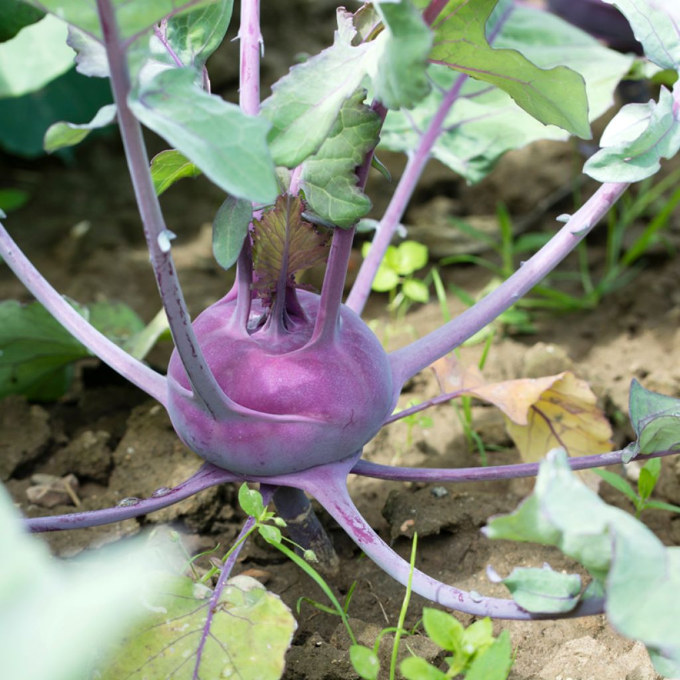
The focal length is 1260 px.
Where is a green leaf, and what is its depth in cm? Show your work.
Pixel: (495, 109)
Edges: (391, 149), (599, 44)
Span in the image = sqrt((599 - 391)^2 + (149 - 44)^2) = 233 px
Actual span: about 10.8 cm
Depth = focal length * actual span / span in the image = 1260 * 10.8 / 233 = 58.4 cm
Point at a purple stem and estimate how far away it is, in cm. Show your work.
Pixel: (398, 566)
Edges: (301, 481), (598, 613)
Span in the image = sqrt((598 - 301)^2 + (613 - 481)^2) = 325 px
Actual span: about 10.7 cm
Depth = focal length * actual span / span in the image = 1260 * 10.7 / 325 = 41.5 cm
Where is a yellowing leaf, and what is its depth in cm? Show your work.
Pixel: (537, 410)
Edges: (432, 366), (611, 438)
Span in the image = sqrt((611 - 432)^2 + (438 - 366)^2) = 193 px
Actual span: about 7.8 cm
Depth = focal length * actual span / span in the image = 1260 * 7.8 / 193 = 50.9 cm
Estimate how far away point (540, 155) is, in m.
0.78
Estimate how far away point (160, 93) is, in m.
0.36
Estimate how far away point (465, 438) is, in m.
0.56
